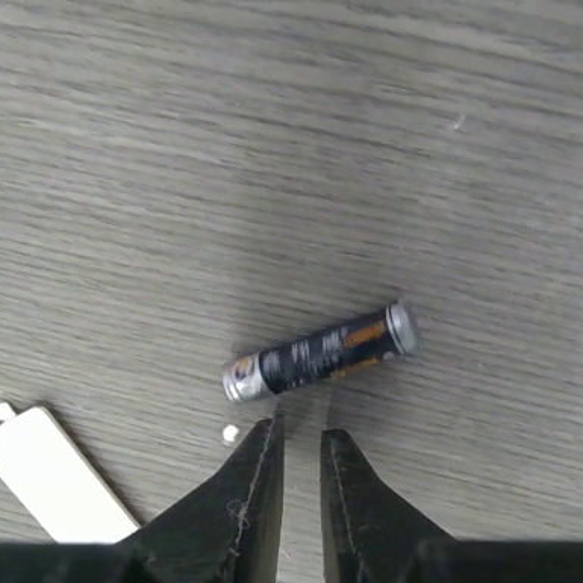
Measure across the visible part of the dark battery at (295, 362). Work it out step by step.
True size ≈ 4.5 cm
Edges: (224, 387), (415, 323)
Size in pixels = √((415 - 224)² + (387 - 323)²) = 201 px
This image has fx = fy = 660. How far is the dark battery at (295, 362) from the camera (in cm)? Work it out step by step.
Depth = focal length × true size / size in pixels = 660 × 4.5 / 201 = 14.8 cm
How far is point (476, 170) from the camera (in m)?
0.123
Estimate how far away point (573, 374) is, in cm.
13.8
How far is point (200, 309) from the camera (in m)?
0.143
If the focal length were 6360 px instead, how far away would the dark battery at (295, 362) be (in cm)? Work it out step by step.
Depth = focal length × true size / size in pixels = 6360 × 4.5 / 201 = 142.4 cm
